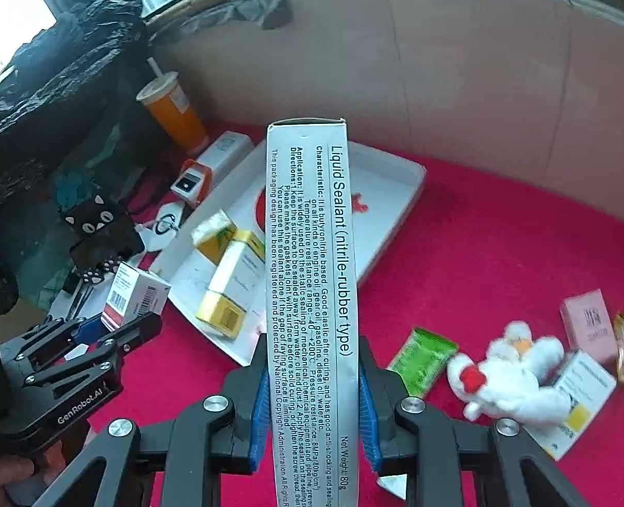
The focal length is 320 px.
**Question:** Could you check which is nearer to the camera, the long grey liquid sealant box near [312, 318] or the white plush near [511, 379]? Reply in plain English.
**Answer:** The long grey liquid sealant box, it seems.

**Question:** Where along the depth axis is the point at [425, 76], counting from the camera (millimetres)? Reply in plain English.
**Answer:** I'd estimate 321 millimeters.

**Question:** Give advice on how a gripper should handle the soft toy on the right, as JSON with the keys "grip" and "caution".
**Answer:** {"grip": "Close gently around the middle of the body", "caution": "Avoid pulling on the limbs or snagging the fabric"}

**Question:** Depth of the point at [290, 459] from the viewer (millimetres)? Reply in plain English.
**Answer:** That's 92 millimeters.

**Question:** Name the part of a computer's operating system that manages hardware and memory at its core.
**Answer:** The kernel

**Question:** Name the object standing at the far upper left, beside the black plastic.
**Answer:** An orange cup with a lid and straw

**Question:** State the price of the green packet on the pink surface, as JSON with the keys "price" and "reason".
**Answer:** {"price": null, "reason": "I can't tell what it cost from the photo"}

